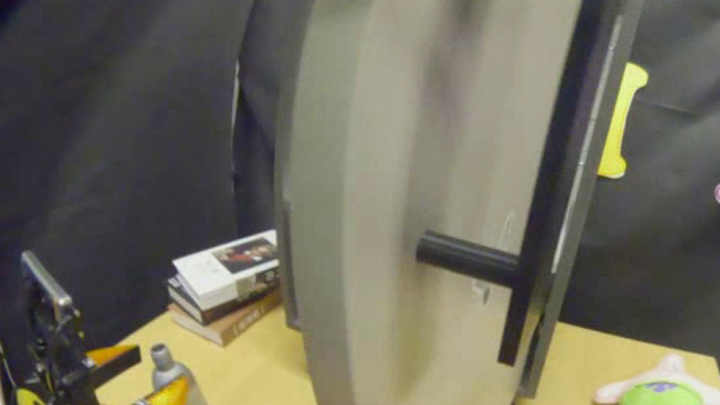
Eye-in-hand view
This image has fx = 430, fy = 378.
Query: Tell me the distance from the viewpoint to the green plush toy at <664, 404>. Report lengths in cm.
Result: 43.6 cm
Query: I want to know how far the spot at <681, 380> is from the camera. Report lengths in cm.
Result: 45.9 cm
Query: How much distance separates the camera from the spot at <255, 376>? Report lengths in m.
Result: 0.631 m
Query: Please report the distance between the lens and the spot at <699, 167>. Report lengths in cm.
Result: 66.2 cm
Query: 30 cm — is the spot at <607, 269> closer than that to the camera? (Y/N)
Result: N
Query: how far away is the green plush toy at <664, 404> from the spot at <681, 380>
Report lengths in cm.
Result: 6.4 cm
